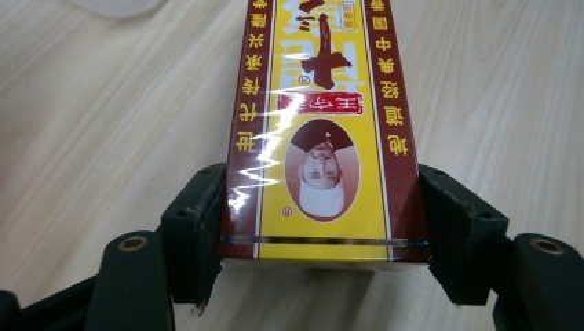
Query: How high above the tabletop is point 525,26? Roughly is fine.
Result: 0 in
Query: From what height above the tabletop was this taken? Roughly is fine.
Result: 5 in
